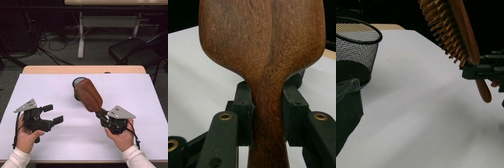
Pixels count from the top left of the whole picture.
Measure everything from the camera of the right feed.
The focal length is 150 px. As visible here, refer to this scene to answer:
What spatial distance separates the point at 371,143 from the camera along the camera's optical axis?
22.2 cm

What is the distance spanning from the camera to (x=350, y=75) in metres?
0.272

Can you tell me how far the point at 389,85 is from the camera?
332 mm

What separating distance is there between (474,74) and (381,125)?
16.8 centimetres

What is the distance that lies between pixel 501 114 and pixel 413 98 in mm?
260

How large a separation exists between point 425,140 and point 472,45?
173 mm

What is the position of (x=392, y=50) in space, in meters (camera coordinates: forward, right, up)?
(0.457, -0.080, 0.099)

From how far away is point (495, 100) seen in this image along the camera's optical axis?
0.466 meters

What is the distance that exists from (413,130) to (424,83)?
14.8 cm

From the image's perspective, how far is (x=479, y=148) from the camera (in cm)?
29.0

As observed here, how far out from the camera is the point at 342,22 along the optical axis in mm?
272

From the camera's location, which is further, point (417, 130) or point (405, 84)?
point (405, 84)

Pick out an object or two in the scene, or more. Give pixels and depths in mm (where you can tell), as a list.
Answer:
- hairbrush (452, 28): 171 mm
- mesh cup (351, 49)

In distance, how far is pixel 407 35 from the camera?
1.952 feet

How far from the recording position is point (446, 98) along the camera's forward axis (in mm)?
374

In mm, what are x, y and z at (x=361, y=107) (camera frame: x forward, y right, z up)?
(93, -35, -14)

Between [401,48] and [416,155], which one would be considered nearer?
[416,155]

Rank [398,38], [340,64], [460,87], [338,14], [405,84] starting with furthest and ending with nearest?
[338,14]
[398,38]
[460,87]
[405,84]
[340,64]
